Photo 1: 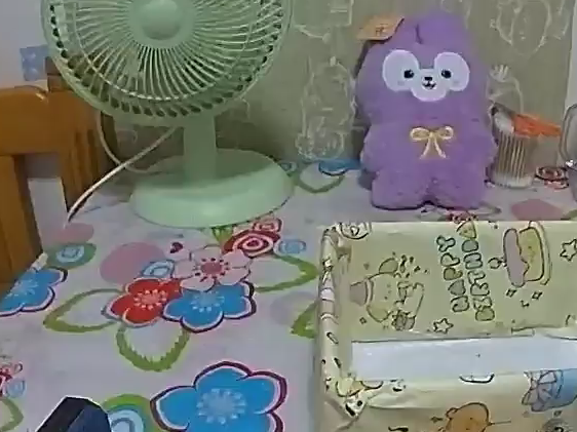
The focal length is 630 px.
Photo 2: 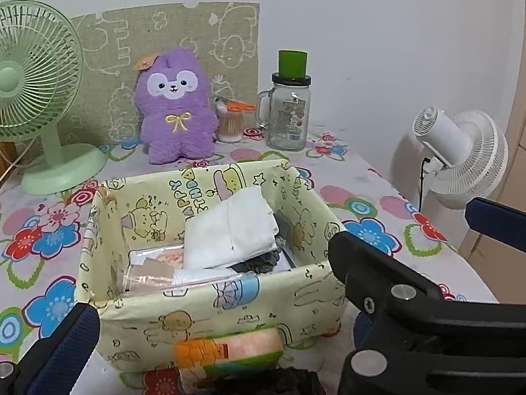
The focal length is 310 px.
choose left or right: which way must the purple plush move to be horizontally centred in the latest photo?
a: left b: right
b
